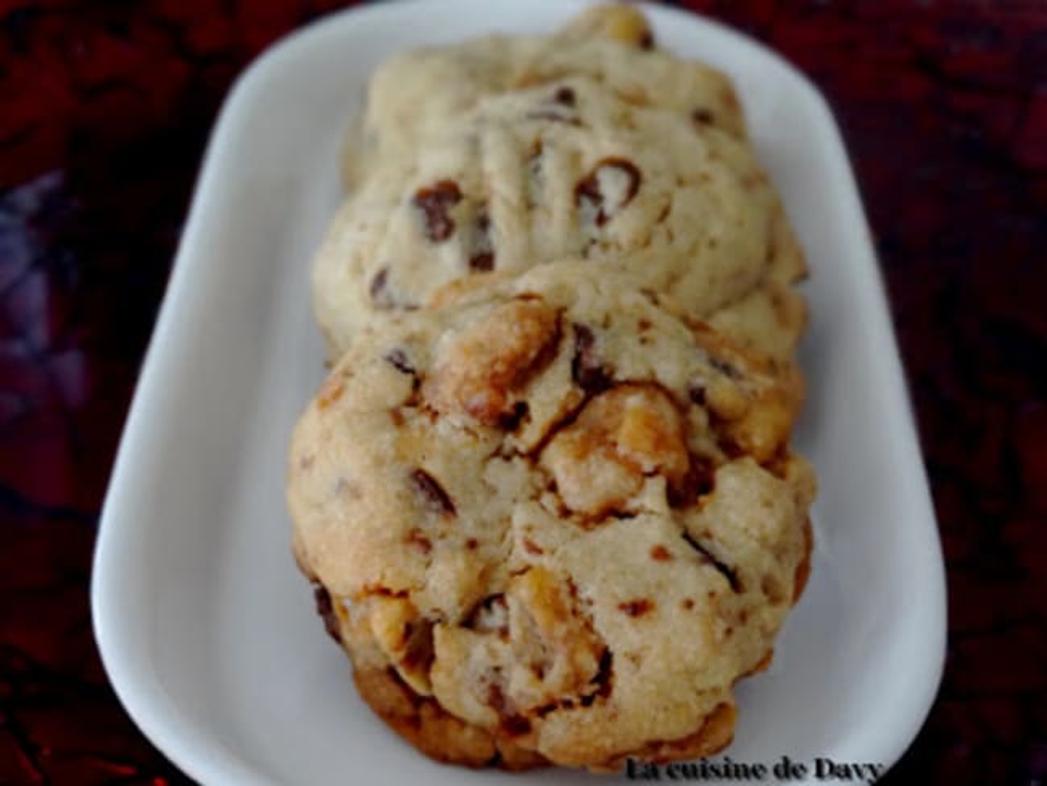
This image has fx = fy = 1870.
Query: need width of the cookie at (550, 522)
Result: About 6.7 centimetres.
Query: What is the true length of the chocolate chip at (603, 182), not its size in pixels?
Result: About 1.0 centimetres.
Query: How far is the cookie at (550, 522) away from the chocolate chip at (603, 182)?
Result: About 6.0 centimetres.
